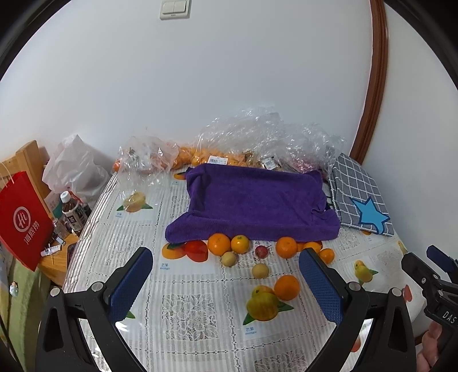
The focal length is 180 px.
Input: Width across the big orange at pixel (218, 243), please.
Output: Approx. 1.5 inches
